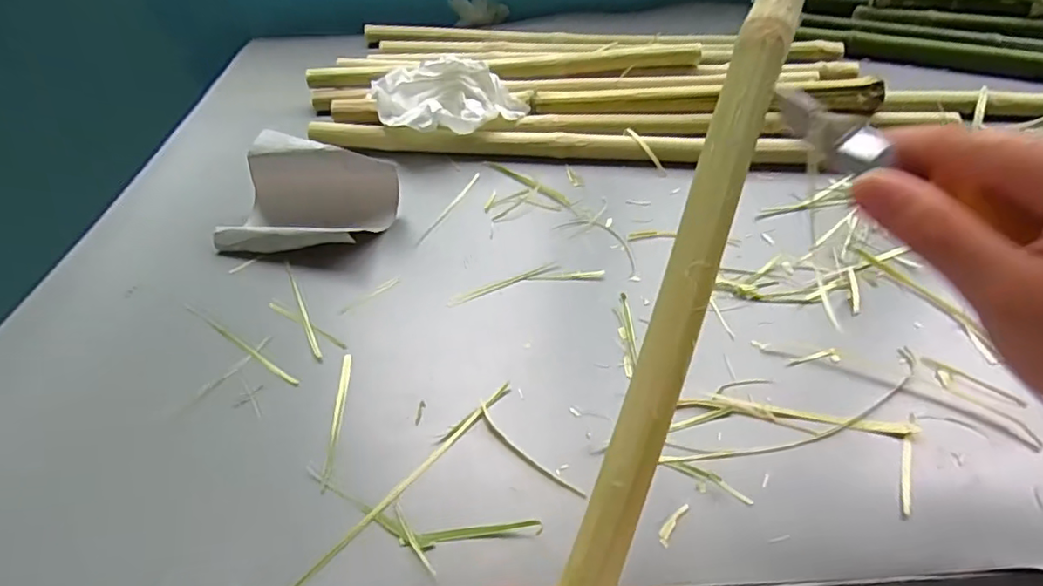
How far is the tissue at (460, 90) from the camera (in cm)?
50.6
